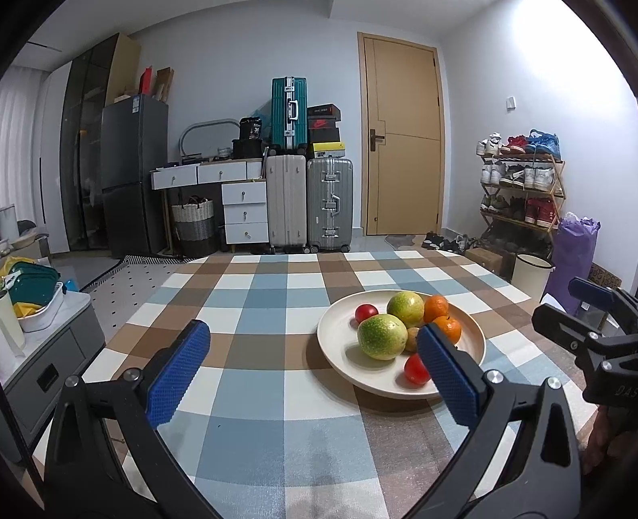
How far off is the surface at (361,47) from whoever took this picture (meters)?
2.02 metres, roughly.
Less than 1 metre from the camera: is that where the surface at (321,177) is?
No.
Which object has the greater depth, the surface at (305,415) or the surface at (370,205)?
The surface at (370,205) is further away.
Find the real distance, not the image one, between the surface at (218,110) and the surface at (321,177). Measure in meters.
Around 1.36 metres, point to point.
